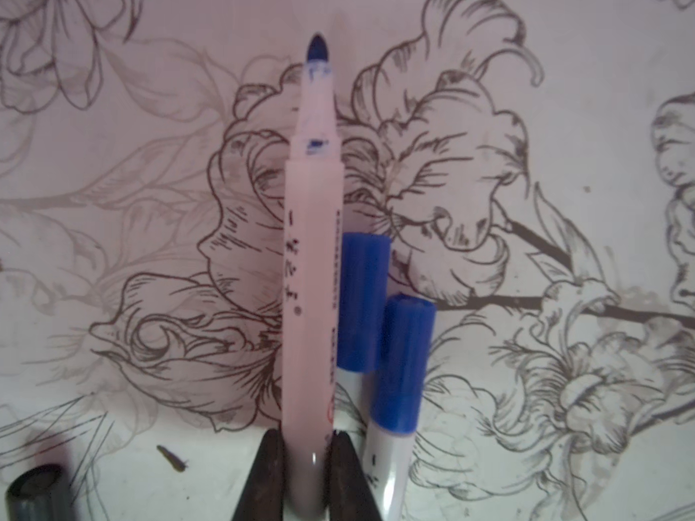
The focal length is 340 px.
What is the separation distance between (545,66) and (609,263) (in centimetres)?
6.1

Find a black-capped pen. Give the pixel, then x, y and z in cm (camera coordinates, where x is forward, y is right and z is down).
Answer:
(38, 512), at (8.0, -8.2, 6.3)

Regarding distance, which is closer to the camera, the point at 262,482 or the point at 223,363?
the point at 262,482

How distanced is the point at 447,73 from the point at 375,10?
2.5 cm

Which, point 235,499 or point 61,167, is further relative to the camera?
point 235,499

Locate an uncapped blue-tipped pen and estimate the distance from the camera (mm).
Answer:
(311, 257), 74 mm

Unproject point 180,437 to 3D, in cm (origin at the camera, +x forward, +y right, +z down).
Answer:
(9.7, -5.1, 5.0)

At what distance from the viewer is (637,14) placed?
0.106 meters

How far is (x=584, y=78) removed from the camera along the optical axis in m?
0.106

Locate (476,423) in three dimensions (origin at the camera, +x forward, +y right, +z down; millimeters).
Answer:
(118, 42, 50)

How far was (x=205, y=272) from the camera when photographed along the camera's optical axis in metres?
0.090

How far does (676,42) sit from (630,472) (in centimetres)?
13.2

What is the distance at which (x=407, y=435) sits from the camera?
0.321ft

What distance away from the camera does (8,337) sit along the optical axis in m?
0.082

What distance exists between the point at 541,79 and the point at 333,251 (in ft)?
0.257

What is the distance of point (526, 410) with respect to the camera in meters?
0.122

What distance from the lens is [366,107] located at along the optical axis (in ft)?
0.305

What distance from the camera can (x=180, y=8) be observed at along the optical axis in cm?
7.9

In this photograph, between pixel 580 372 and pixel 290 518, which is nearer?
pixel 290 518
